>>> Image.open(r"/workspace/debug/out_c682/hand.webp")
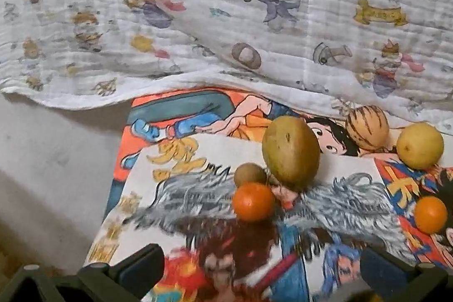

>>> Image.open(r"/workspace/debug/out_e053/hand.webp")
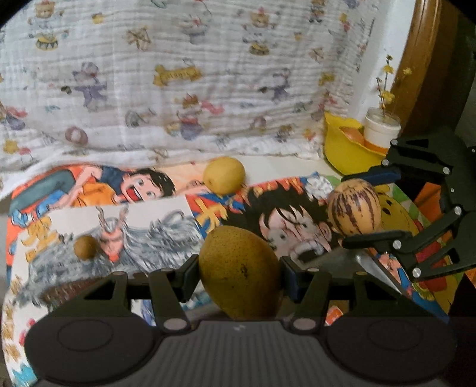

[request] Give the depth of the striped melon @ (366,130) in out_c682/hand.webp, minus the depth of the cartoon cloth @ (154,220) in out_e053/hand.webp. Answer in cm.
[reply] 7.0 cm
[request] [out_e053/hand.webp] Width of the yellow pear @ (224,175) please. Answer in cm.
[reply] roughly 6.2 cm
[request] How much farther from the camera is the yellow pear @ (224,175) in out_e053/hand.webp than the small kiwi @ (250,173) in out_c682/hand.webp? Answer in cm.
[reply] 4.1 cm
